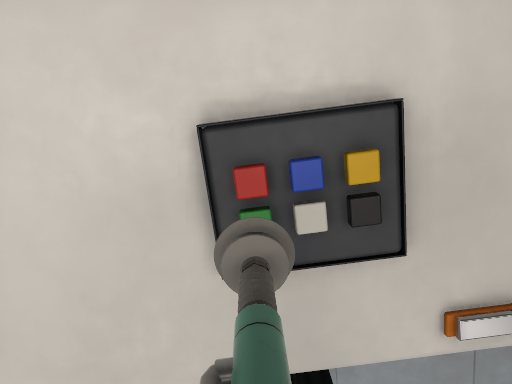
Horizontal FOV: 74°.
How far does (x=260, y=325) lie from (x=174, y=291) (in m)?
0.352

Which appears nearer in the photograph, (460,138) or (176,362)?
(460,138)

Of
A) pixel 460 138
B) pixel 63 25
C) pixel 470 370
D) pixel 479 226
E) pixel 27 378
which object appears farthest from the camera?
pixel 470 370

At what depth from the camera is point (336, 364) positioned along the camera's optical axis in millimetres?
472

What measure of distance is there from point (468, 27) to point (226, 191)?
1.055 feet

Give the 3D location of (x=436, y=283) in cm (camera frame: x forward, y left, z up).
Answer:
(44.6, -23.7, -12.0)

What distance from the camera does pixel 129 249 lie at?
423 millimetres

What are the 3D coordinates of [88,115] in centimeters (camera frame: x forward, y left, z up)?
(38.3, 18.9, 8.6)

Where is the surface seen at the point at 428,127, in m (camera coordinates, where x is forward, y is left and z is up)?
(0.397, -0.202, 0.075)

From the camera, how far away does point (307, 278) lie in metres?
0.439

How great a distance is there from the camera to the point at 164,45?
1.207 ft

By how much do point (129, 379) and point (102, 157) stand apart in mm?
308

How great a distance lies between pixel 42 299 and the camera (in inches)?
17.18

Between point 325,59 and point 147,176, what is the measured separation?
9.59 inches

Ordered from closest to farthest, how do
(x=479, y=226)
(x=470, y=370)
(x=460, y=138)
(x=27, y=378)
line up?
(x=460, y=138)
(x=479, y=226)
(x=27, y=378)
(x=470, y=370)

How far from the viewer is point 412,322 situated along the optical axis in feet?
1.507

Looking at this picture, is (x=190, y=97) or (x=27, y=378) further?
(x=27, y=378)

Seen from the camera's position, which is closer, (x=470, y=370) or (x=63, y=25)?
(x=63, y=25)

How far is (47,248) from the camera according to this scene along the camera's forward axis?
0.420 meters

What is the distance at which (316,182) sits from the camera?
1.217 ft

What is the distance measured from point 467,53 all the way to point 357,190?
0.637ft

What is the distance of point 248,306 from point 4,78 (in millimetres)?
403

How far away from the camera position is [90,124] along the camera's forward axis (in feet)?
1.265
